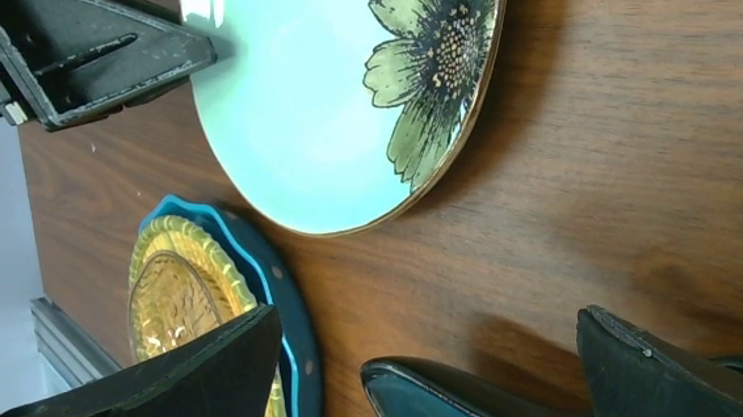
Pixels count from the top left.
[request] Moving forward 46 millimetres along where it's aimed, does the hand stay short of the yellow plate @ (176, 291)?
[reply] yes
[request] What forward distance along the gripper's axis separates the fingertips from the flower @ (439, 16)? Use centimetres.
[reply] ~10.1 centimetres
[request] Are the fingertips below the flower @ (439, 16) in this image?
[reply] yes
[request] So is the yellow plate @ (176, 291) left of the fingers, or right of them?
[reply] left
